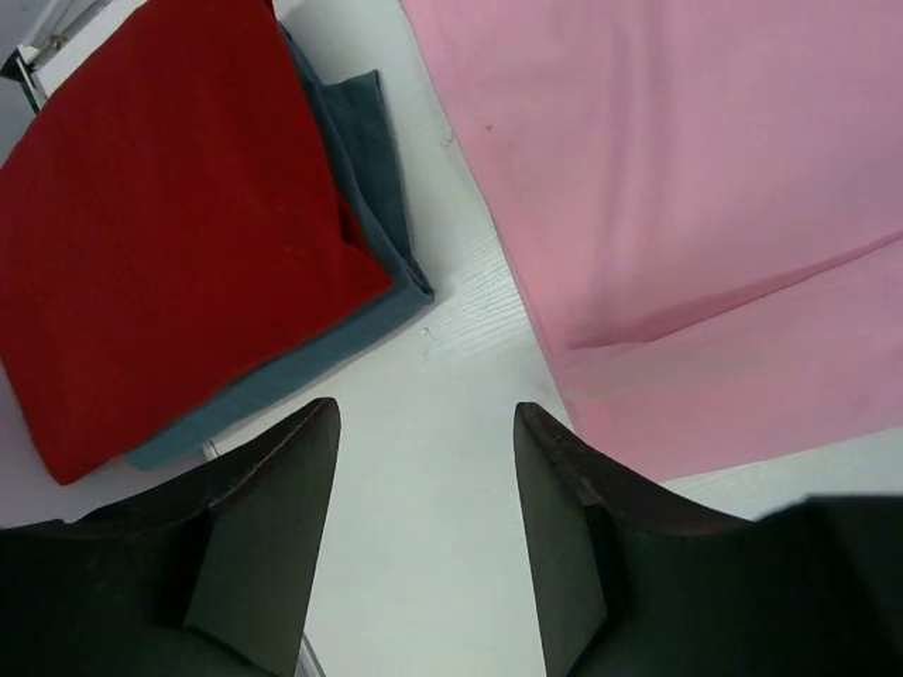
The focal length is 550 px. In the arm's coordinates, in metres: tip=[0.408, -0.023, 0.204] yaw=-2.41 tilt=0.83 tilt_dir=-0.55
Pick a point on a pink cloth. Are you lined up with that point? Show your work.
Pink cloth: pixel (687, 161)
Spot straight below the gripper: (532, 348)
Gap right in the picture ≈ 0.082 m
Gap up in the picture ≈ 0.101 m
Picture right, in the arm's axes = (cos(yaw), sin(yaw)) = (cos(-2.41), sin(-2.41)) = (-0.744, -0.668)
Picture up, in the arm's axes = (-sin(yaw), cos(yaw)) = (0.668, -0.744)
Move = gap right × picture right + gap up × picture up = 0.082 × (-0.744, -0.668) + 0.101 × (0.668, -0.744) = (0.006, -0.130) m
Target = tip + move = (0.408, -0.023) + (0.006, -0.130) = (0.414, -0.153) m
Distance to move = √(0.006² + (-0.130)²) = 0.130 m
Lined up (within 0.02 m)? 0.130 ≥ 0.02, so no
